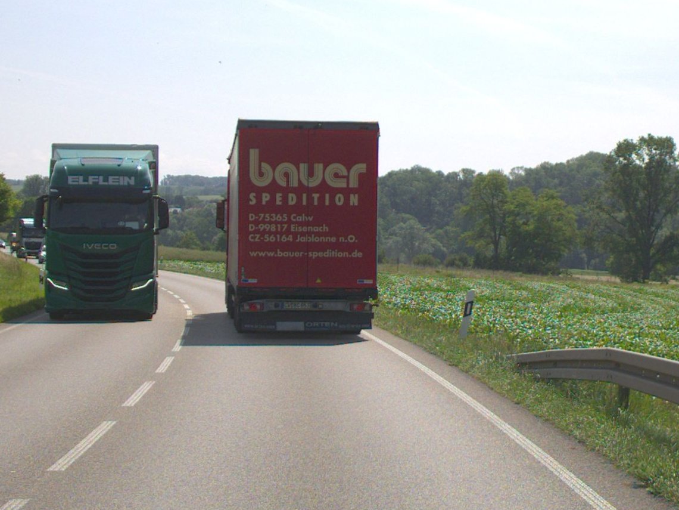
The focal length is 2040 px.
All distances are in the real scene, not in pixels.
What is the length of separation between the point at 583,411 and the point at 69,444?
4.86 metres

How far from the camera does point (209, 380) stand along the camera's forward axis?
2433 centimetres

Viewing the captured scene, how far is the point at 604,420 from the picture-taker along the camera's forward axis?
17.1 metres

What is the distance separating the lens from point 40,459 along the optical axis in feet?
49.5

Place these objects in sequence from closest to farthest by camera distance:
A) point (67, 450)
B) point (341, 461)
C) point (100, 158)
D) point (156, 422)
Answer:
point (341, 461) < point (67, 450) < point (156, 422) < point (100, 158)

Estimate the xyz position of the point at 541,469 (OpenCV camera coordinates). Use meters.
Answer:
(1.43, 1.50, 14.39)

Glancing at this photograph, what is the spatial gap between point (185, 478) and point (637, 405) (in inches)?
212

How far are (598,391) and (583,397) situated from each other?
775mm

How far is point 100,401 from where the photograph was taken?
68.3ft

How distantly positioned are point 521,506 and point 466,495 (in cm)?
65

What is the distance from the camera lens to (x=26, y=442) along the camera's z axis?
16482 millimetres

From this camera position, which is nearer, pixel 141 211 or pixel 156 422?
pixel 156 422

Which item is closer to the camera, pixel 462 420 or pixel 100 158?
pixel 462 420

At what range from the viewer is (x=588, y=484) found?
13.5 m

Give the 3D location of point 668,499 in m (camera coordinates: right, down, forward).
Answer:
(2.04, 1.51, 12.60)

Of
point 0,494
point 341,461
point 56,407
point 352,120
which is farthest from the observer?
point 352,120

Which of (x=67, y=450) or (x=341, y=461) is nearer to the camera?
(x=341, y=461)

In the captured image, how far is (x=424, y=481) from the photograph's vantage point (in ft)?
45.2

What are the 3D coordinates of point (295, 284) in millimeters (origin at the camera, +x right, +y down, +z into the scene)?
(-769, 511, 36054)

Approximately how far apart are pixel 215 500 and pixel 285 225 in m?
23.5

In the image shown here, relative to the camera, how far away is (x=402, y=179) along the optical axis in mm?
36019

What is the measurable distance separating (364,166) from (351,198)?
616 mm

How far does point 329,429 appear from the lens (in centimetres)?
1765
